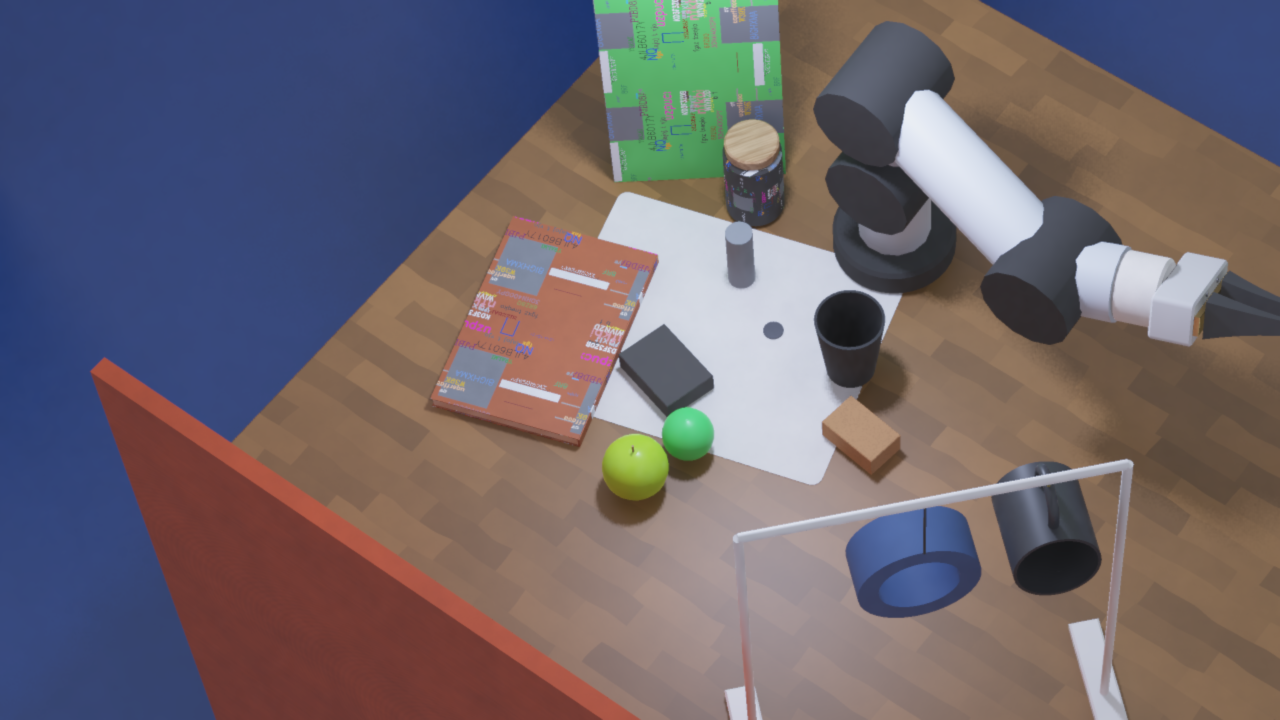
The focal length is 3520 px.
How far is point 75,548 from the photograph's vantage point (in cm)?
452.8

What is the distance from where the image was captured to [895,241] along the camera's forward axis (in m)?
3.652

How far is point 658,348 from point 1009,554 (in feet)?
2.133

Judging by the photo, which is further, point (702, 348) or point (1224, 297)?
point (702, 348)

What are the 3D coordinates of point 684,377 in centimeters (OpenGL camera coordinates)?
(4.6, -1.8, -362.0)

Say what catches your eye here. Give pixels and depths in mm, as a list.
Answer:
- ball (688, 434): 3554 mm

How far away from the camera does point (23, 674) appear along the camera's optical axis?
14.546ft

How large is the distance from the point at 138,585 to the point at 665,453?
1.162m

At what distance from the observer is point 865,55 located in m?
3.486

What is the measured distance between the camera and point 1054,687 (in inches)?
135.10

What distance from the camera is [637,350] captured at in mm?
3642

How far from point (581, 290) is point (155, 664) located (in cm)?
102.2

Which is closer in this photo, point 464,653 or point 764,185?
point 464,653

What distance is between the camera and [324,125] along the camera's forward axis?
487.0cm

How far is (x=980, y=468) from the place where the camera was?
11.712 feet

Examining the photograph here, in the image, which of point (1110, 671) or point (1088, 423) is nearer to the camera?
point (1110, 671)

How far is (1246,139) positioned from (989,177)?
141.1cm

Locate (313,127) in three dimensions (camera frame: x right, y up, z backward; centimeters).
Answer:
(-45.1, 32.2, -486.9)
